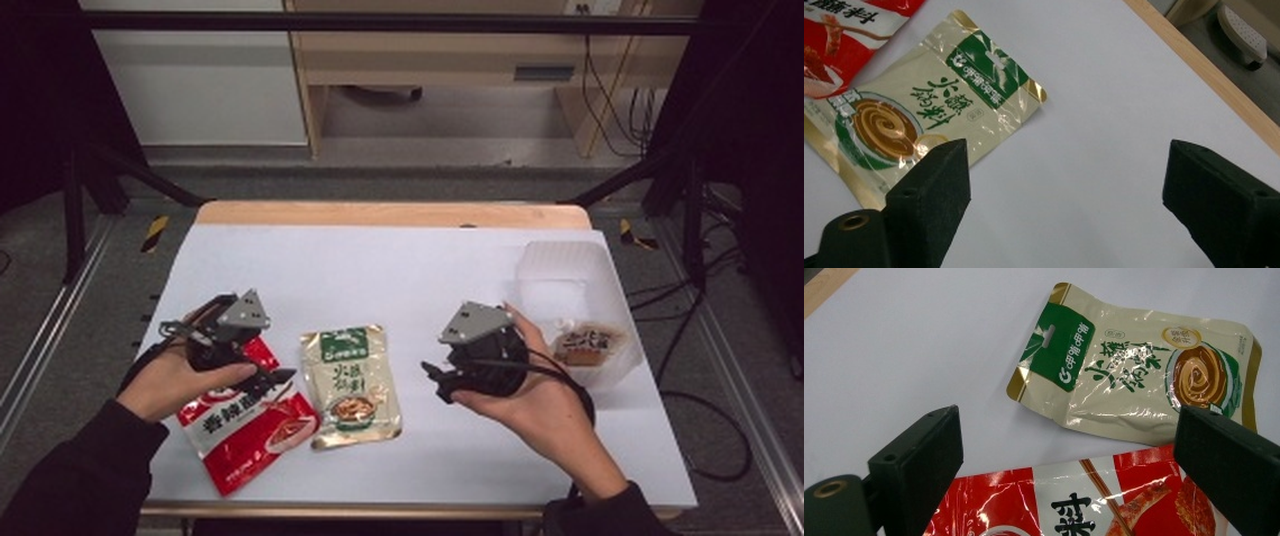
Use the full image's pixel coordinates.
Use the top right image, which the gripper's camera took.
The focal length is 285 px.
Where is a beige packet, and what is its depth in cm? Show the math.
Pixel: (915, 113)
Endpoints: (830, 165), (1012, 59)
Size in the image = √((1012 - 830)² + (165 - 59)²) = 211 px
Physical size ≈ 17.3 cm
Depth = focal length × physical size / size in the image = 285 × 17.3 / 211 = 23.4 cm
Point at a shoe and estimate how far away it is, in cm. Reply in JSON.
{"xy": [1242, 37], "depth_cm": 153.6}
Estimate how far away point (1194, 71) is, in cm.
42.6
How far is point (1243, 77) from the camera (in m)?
1.530
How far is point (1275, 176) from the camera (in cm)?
33.4
